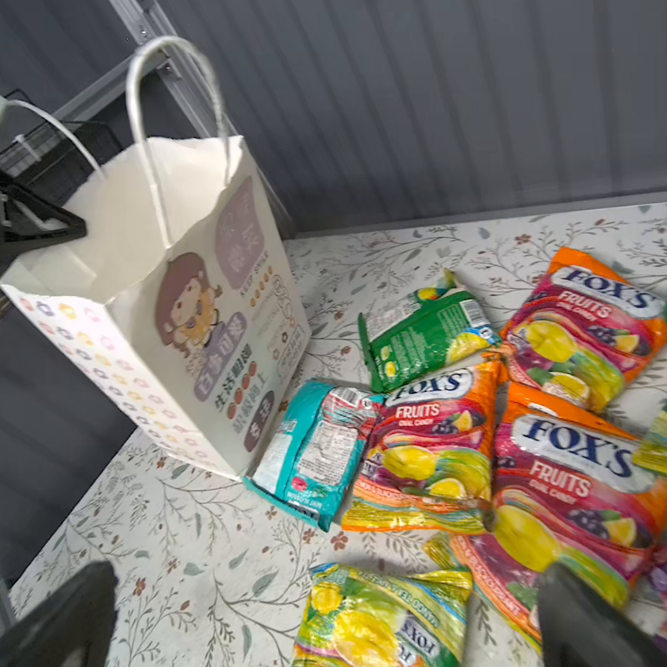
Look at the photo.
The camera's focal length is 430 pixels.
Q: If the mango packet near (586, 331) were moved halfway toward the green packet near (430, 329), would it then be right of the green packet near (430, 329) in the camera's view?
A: yes
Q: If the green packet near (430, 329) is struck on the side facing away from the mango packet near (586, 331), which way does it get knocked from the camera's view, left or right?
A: right
